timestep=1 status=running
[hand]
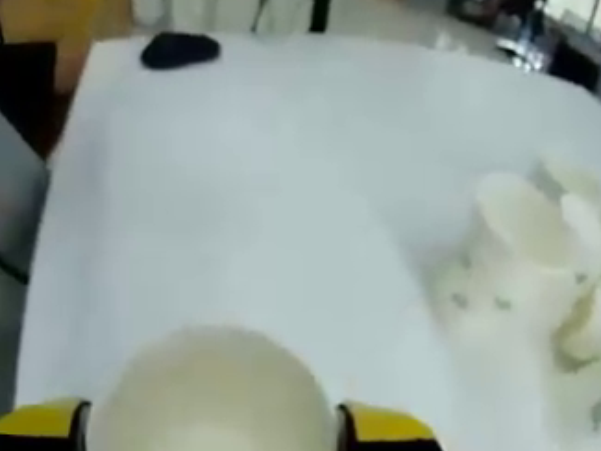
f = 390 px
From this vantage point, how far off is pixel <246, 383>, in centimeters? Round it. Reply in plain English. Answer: About 11 cm.
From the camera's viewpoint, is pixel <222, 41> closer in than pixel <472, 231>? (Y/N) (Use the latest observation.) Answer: N
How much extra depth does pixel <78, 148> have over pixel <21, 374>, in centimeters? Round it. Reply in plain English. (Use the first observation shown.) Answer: Looks like 13 cm.
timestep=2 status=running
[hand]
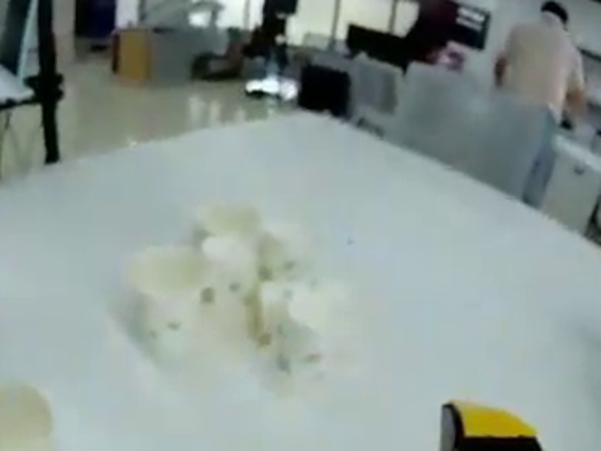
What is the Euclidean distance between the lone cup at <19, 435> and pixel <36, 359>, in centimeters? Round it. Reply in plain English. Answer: Close to 15 cm.
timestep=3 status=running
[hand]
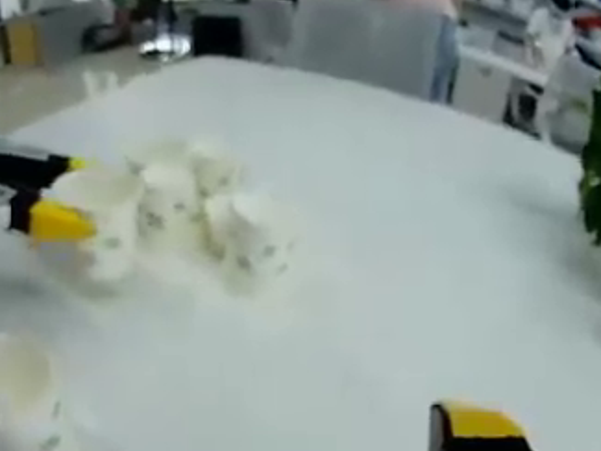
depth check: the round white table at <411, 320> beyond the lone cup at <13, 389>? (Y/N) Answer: Y
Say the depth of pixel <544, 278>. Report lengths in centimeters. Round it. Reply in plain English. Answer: Looks like 45 cm.
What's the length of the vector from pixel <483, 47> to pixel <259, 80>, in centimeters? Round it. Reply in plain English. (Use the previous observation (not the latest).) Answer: ~329 cm
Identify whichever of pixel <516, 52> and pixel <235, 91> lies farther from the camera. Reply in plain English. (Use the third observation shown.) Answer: Pixel <516, 52> lies farther out.
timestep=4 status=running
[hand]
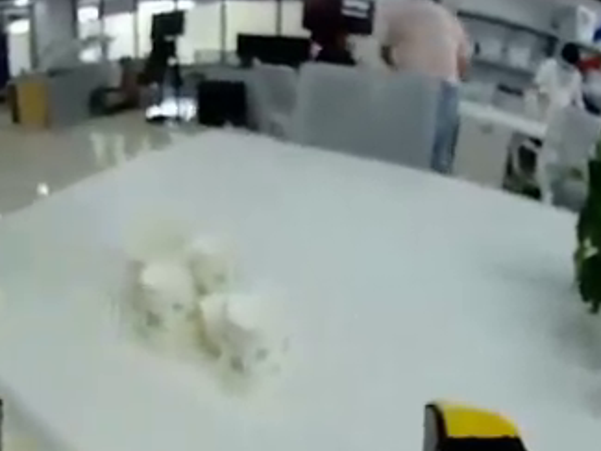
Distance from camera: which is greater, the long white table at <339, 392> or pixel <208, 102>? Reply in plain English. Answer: The more distant is pixel <208, 102>.
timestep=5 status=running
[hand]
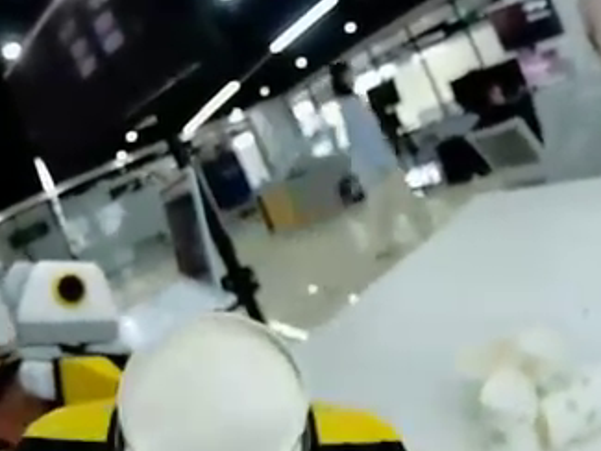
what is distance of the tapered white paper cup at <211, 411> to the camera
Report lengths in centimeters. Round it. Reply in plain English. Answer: That's 9 cm.
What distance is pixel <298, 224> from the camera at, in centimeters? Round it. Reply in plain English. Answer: That's 529 cm.
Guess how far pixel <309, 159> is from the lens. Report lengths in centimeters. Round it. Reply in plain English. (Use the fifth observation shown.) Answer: Close to 541 cm.
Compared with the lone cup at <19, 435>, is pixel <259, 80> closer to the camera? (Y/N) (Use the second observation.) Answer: N
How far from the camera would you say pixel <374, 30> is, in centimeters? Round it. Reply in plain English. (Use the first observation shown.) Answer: It's about 330 cm away.
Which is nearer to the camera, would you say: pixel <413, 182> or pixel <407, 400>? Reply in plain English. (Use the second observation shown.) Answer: Pixel <407, 400> is closer to the camera.
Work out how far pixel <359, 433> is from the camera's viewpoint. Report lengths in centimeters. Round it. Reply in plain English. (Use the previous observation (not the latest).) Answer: 32 cm or so.
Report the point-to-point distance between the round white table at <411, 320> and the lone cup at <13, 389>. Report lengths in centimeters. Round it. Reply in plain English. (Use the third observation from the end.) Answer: About 33 cm apart.
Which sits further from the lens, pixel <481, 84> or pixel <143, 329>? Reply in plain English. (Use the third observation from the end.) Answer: Pixel <481, 84> is the more distant one.
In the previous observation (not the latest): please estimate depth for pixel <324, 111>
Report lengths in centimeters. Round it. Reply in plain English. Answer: About 117 cm.
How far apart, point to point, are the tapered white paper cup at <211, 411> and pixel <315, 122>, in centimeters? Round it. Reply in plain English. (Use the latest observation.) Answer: Close to 552 cm.
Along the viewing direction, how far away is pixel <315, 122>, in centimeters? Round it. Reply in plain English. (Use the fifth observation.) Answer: About 540 cm.
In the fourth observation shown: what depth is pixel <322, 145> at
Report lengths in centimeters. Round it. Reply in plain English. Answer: I'd estimate 119 cm.
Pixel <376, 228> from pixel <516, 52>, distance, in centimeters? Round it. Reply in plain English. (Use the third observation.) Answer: My estimate is 483 cm.
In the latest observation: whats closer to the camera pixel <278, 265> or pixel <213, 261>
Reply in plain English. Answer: Pixel <213, 261>, I think.
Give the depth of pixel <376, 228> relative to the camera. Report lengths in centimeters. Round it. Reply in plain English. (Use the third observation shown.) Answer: It's roughly 48 cm from the lens.
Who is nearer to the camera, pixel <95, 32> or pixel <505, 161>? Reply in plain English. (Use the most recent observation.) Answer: That would be pixel <95, 32>.
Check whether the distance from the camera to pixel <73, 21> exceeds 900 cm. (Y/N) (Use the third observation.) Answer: N
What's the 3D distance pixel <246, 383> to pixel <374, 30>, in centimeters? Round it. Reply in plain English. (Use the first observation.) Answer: 376 cm or so.
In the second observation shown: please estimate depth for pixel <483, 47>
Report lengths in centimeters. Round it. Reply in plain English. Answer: Roughly 261 cm.
